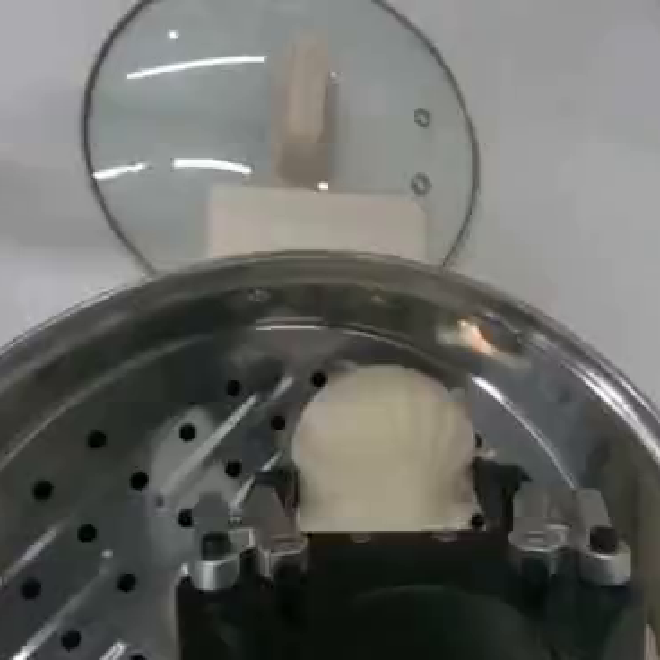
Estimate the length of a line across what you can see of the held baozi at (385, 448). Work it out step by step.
Actual size ~ 6.1 cm
Opposite edges: (291, 448), (476, 448)
Size in the image = 476 - 291 = 185 px
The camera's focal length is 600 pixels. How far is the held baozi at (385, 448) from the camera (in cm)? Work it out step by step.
Distance = focal length * actual size / size in the image = 600 * 6.1 / 185 = 19.8 cm
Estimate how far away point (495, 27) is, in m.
0.494
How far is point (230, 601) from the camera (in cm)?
12.0
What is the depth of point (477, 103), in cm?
47.4
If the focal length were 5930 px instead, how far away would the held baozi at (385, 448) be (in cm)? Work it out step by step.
Distance = focal length * actual size / size in the image = 5930 * 6.1 / 185 = 195.5 cm
